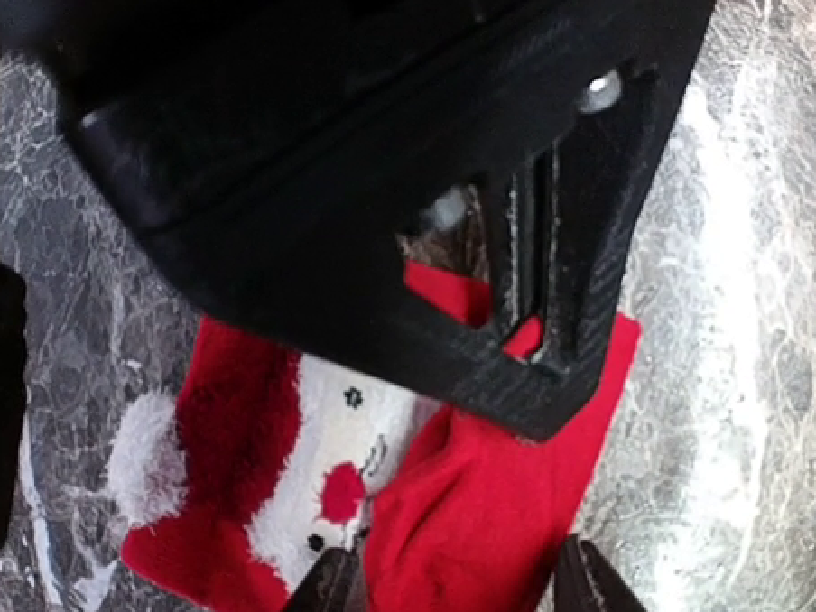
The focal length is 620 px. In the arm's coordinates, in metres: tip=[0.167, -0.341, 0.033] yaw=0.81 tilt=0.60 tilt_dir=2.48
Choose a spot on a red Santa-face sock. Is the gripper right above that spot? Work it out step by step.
Red Santa-face sock: at (273, 459)
Going straight down, the gripper lands at: (459, 560)
Gap right in the image ≈ -0.036 m
Gap up in the image ≈ 0.014 m
Image right, in the arm's axes = (cos(yaw), sin(yaw)) = (cos(0.81), sin(0.81)) = (0.689, 0.724)
Image up, in the arm's axes = (-sin(yaw), cos(yaw)) = (-0.724, 0.689)
Move = gap right × image right + gap up × image up = -0.036 × (0.689, 0.724) + 0.014 × (-0.724, 0.689) = (-0.035, -0.016) m
Goal = tip + move = (0.167, -0.341) + (-0.035, -0.016) = (0.132, -0.357) m
Distance to move = √((-0.035)² + (-0.016)²) = 0.038 m
Lined up (within 0.02 m)? 0.038 ≥ 0.02, so no
